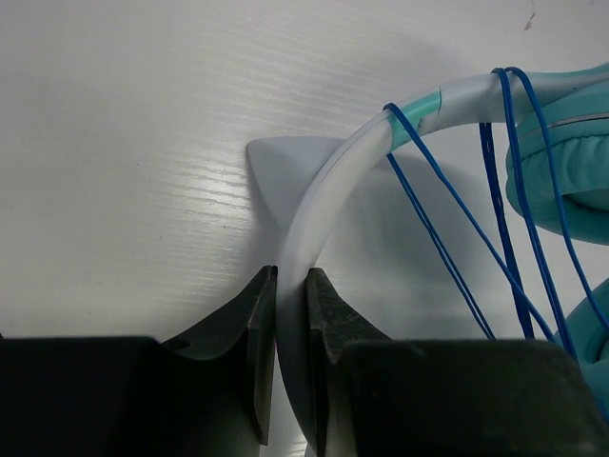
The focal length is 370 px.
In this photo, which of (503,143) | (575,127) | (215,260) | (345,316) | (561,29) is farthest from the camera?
(561,29)

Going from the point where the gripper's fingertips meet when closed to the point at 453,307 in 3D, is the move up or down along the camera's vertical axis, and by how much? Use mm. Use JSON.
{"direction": "down", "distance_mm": 24}

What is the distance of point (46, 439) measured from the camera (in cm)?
2.9

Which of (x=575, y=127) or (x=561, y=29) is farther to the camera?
(x=561, y=29)

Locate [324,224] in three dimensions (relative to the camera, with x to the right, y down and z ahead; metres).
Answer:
(0.006, -0.003, 0.134)

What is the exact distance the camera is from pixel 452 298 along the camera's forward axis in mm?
206

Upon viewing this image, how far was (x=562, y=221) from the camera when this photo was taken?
5.32 inches

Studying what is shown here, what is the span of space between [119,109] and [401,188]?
138mm

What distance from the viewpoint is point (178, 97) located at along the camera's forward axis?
159 mm

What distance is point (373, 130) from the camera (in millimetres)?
138

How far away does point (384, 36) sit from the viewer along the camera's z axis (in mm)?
204

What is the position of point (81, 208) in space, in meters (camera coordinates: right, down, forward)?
(-0.087, -0.010, 0.142)

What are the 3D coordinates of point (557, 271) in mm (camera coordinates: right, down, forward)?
(162, 25, 239)

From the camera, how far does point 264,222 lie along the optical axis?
0.555 ft

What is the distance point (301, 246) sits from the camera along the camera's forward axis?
131mm

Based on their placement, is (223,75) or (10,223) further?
(223,75)

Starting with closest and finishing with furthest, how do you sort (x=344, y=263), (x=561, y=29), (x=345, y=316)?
1. (x=345, y=316)
2. (x=344, y=263)
3. (x=561, y=29)

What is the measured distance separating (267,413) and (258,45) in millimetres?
157

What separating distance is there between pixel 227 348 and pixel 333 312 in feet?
0.11

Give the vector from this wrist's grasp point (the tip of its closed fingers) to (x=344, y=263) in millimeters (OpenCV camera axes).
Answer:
(24, -2, 33)

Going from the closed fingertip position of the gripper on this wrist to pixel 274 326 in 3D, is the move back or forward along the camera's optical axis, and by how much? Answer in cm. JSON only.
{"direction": "back", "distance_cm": 2.6}

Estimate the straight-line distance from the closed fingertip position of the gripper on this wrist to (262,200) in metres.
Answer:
0.04

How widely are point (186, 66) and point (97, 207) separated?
0.07 meters

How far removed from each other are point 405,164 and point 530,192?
0.07 meters

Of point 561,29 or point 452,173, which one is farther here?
point 561,29

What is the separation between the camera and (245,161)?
16.8cm

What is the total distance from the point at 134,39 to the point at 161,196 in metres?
0.07
